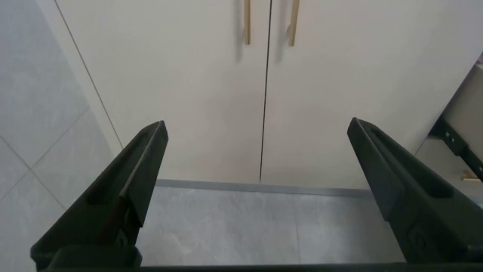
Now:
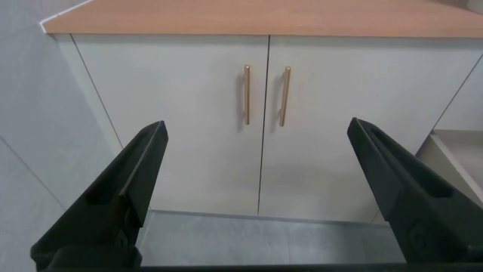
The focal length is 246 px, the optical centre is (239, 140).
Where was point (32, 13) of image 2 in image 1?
out of view
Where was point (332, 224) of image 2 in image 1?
[344, 195]
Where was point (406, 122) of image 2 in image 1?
[450, 41]
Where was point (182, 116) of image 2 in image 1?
[167, 39]
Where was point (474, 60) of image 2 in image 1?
out of view
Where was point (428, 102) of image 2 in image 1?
out of view
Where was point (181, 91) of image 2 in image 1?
out of view
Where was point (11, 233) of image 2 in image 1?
out of view
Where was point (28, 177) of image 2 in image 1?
out of view
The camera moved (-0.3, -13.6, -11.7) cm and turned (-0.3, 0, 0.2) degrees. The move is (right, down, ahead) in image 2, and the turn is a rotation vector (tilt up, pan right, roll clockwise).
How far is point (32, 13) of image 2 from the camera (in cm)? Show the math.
Same point in image 1: out of view, so can't triangulate
Estimated depth ≈ 42.8 cm
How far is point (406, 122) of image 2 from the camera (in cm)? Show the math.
Same point in image 1: (450, 41)
Lens distortion: too large to triangulate
Estimated depth ≈ 53.2 cm
